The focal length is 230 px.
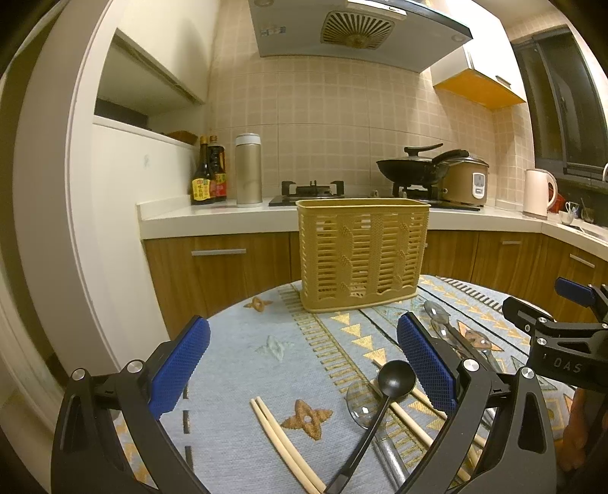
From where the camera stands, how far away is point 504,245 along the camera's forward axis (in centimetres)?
61.7

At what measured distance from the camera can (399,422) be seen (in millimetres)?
146

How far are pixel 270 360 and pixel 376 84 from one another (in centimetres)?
128.8

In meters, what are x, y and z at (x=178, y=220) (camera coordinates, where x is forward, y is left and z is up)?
(0.506, 0.303, 0.077)

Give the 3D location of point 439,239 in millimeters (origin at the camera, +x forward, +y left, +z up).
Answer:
(584, -383, 38)

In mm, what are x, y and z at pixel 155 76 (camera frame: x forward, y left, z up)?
(511, 513, 608)

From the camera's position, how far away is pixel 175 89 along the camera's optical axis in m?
0.664

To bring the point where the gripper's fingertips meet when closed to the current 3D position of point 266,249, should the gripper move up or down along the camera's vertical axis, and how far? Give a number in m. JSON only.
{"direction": "up", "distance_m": 0.041}

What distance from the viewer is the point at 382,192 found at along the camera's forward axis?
111.3 centimetres

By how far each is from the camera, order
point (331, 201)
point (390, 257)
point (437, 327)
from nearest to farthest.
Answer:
1. point (437, 327)
2. point (390, 257)
3. point (331, 201)

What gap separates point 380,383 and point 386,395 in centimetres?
1.4

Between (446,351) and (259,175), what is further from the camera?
(259,175)

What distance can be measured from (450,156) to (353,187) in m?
0.564

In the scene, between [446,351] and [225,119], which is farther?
[225,119]

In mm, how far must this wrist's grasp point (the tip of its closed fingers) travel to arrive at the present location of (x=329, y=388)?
115

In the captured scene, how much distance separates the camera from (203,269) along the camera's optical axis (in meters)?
0.556

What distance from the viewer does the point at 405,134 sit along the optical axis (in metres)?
1.032

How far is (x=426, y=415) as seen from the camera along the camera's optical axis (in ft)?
0.479

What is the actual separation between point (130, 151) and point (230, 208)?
327 millimetres

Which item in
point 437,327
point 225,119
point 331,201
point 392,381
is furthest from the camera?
point 225,119

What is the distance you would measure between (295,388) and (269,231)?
1.278 ft

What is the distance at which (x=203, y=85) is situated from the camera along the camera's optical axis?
82.8cm

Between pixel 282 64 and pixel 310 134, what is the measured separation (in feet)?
1.390

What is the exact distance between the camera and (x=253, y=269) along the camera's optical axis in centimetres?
56.5

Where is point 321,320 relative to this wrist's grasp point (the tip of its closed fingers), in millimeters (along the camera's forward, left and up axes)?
(172, -23, -55)

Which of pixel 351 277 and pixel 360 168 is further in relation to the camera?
pixel 360 168

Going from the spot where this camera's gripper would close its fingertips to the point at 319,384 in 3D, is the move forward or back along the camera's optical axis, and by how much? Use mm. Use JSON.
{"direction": "forward", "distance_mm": 68}
